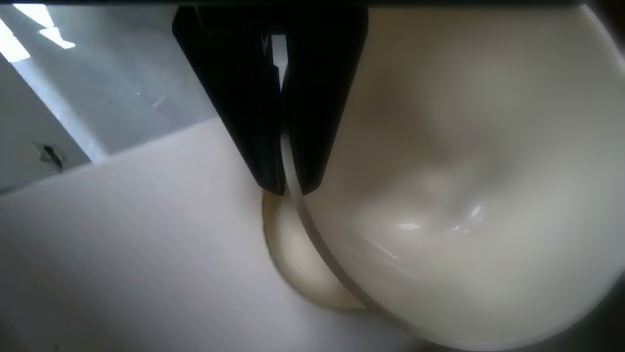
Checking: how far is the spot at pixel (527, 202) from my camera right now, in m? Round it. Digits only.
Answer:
0.18
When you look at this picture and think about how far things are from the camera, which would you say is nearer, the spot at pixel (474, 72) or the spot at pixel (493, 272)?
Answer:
spot at pixel (493, 272)
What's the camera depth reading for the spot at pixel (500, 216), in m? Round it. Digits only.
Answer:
0.19
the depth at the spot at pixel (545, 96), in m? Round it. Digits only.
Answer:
0.18
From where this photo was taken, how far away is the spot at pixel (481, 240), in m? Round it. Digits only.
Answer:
0.18
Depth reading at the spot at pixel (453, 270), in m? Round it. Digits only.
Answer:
0.17
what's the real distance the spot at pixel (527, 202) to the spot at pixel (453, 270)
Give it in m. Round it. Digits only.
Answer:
0.06
